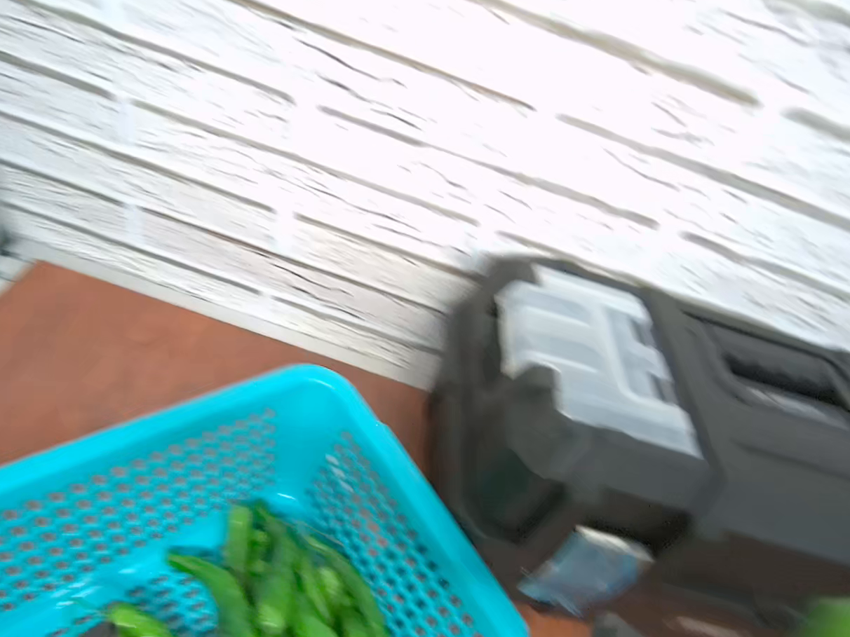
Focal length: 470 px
> To lose sight of the pepper at <232, 605> as quickly as possible by panning, which way should the camera go, left or right?
right
> Sliding the pepper at <232, 605> straight sideways out of the frame, which way is the shorter trip, left or right?
left
